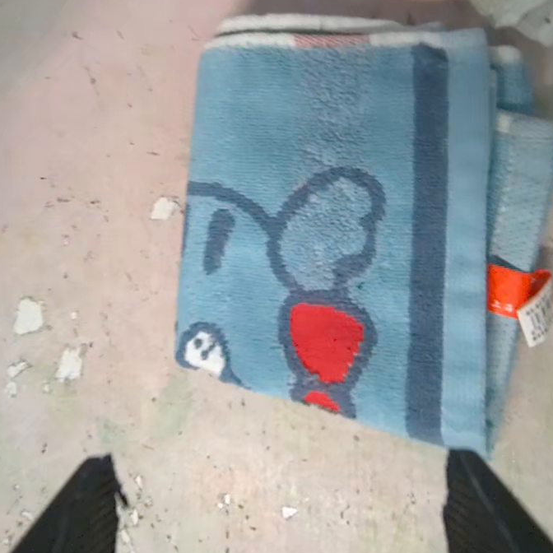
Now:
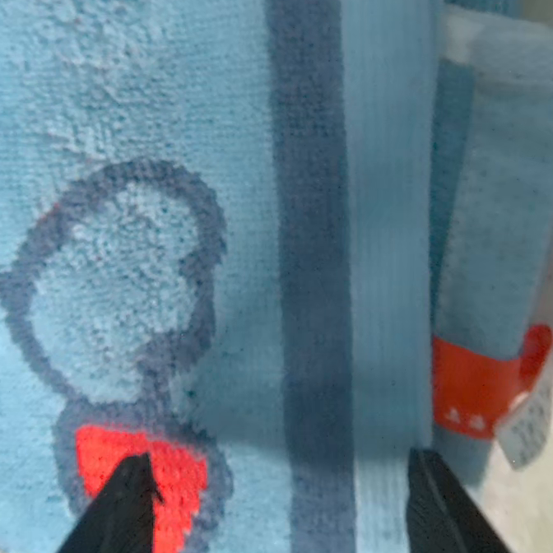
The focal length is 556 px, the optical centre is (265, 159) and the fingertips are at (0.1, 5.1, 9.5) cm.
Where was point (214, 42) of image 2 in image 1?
[388, 115]
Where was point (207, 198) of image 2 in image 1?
[378, 188]
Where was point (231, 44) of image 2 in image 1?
[396, 117]
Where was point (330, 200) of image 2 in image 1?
[439, 190]
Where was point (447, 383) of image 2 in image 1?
[494, 287]
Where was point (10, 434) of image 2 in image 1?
[254, 309]
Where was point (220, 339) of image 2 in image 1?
[378, 259]
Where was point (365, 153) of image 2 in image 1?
[457, 169]
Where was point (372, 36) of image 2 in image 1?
[462, 117]
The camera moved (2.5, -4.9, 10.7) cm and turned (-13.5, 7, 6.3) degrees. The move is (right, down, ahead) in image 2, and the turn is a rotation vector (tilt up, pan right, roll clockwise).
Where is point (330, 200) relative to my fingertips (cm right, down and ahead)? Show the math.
In image 1: (439, 190)
Lens distortion: small
Without the rotation = (439, 190) rotated by (13.5, -7, -6.3) degrees = (364, 43)
Shift in y = 43 − 200 = -157 px
Pixels from centre = 43 − 159 = -116 px
Depth = (focal length × move down − pixels from centre × move ahead) / shift = (556 × (-4.9) − (-116) × 10.7) / (-157) = (-2724.4 − (-1241.2)) / (-157) = -1483.2 / (-157) = 9.4 cm
Right of the camera = (x − centre x) × depth / focal length = (330 − 265) × 9.4 / 556 = 1.1 cm
Down from the camera = (y − centre y) × depth / focal length = (200 − 159) × 9.4 / 556 = 0.7 cm
From the fingertips = (right, down, depth) − fingertips = (1.1, 0.7, 9.4) − (0.1, 5.1, 9.5) = (1.0, -4.4, -0.1) cm
Between the fingers? no
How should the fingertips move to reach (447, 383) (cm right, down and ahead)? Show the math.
In image 1: (494, 287)
Lens distortion: small
Without the rotation = (494, 287) rotated by (13.5, -7, -6.3) degrees = (419, 131)
Shift in y = 131 − 383 = -252 px
Pixels from centre = 131 − 159 = -28 px
Depth = (focal length × move down − pixels from centre × move ahead) / shift = (556 × (-4.9) − (-28) × 10.7) / (-252) = (-2724.4 − (-299.6)) / (-252) = -2424.8 / (-252) = 9.6 cm
Right of the camera ≈ 3.1 cm
Down from the camera ≈ 3.6 cm
From the fingertips = (right, down, depth) − fingertips = (3.1, 3.6, 9.6) − (0.1, 5.1, 9.5) = (3.0, -1.5, 0.1) cm
Between the fingers? maybe
